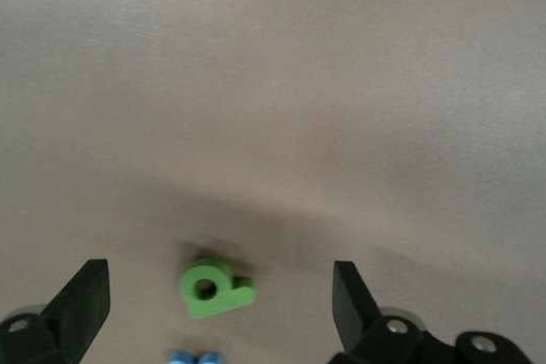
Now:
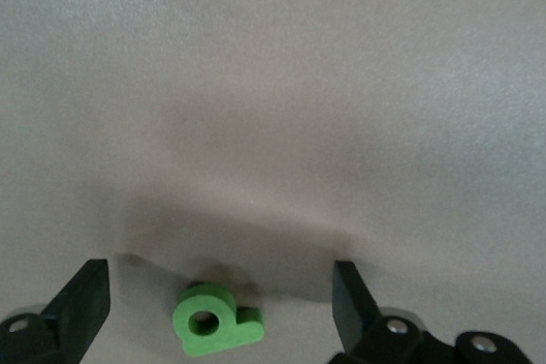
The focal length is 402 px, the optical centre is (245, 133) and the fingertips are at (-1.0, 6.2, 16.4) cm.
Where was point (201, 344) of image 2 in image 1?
[203, 308]
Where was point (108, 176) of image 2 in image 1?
[124, 170]
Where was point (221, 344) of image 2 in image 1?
[220, 307]
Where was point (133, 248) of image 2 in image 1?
[146, 229]
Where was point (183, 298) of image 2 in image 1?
[187, 268]
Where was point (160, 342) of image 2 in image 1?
[168, 307]
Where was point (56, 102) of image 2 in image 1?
[80, 112]
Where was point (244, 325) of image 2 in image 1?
[237, 290]
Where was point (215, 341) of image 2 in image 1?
[214, 305]
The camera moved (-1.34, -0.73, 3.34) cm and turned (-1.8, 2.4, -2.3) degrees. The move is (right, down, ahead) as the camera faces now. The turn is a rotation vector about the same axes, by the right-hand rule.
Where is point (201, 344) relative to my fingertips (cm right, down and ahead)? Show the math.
Same point in image 1: (203, 308)
Lens distortion: small
Corrected for the turn = (203, 308) rotated by (1.8, -2.4, 2.3) degrees = (180, 292)
Shift in y = 292 - 344 = -52 px
Pixels from centre = 292 - 133 = 159 px
Depth = (focal length * move down - pixels from centre * move ahead) / shift = (402 * (-0.73) - 159 * 3.34) / (-52) = (-293.46 - 531.06) / (-52) = -824.52 / (-52) = 15.9 cm
Right of the camera = (x - centre x) * depth / focal length = (201 - 245) * 15.9 / 402 = -1.7 cm
Down from the camera = (y - centre y) * depth / focal length = (344 - 133) * 15.9 / 402 = 8.3 cm
Offset = (right, down, depth) - fingertips = (-1.7, 8.3, 15.9) - (-1.0, 6.2, 16.4) = (-0.7, 2.1, -0.5) cm
Between the fingers? no
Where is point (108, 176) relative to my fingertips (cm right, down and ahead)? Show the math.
Same point in image 1: (124, 170)
Lens distortion: small
Corrected for the turn = (124, 170) rotated by (1.8, -2.4, 2.3) degrees = (105, 152)
Shift in y = 152 - 176 = -24 px
Pixels from centre = 152 - 133 = 19 px
Depth = (focal length * move down - pixels from centre * move ahead) / shift = (402 * (-0.73) - 19 * 3.34) / (-24) = (-293.46 - 63.46) / (-24) = -356.92 / (-24) = 14.9 cm
Right of the camera = (x - centre x) * depth / focal length = (108 - 245) * 14.9 / 402 = -5.1 cm
Down from the camera = (y - centre y) * depth / focal length = (176 - 133) * 14.9 / 402 = 1.6 cm
Offset = (right, down, depth) - fingertips = (-5.1, 1.6, 14.9) - (-1.0, 6.2, 16.4) = (-4.1, -4.6, -1.5) cm
Between the fingers? no
